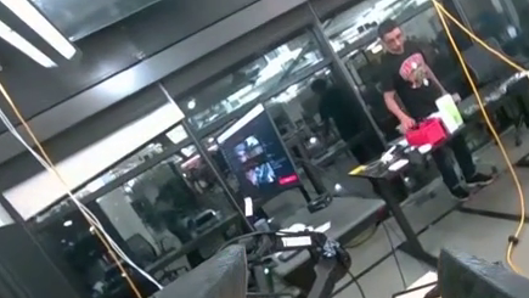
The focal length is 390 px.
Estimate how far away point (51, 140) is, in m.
3.069
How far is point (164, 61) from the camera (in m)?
3.299
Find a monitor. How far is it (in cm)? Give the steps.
Position in the image: (251, 144)
Endpoints: (240, 120), (274, 195)
Apparent size = √((274 − 240)² + (195 − 120)²) = 82 px
Real size ≈ 30.7 cm
Distance from the camera = focal length × real size / apparent size = 390 × 30.7 / 82 = 146.0 cm
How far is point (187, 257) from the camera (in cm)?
351.9
